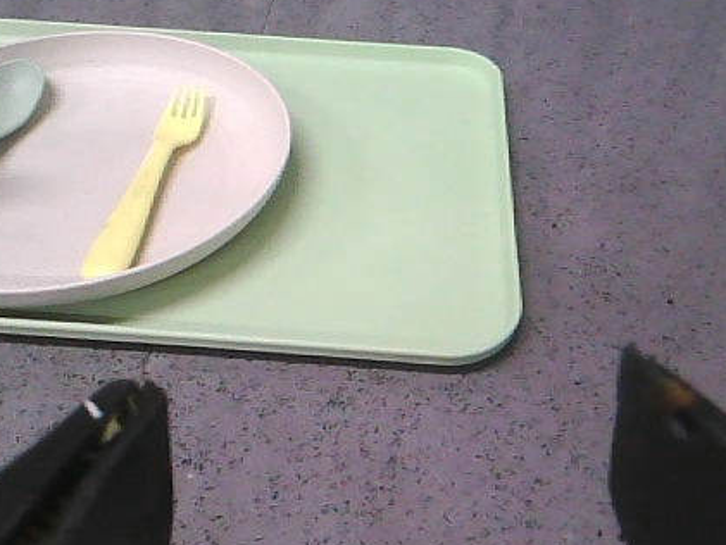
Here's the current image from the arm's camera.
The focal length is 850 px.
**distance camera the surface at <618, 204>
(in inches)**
roughly 17.9 in

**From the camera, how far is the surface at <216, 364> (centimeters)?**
roughly 37.3 cm

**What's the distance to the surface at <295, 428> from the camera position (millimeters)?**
roughly 351 mm

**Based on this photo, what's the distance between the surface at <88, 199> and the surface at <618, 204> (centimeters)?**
roughly 28.1 cm

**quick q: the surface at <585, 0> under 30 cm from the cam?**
no

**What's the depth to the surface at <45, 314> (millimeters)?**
roughly 389 mm

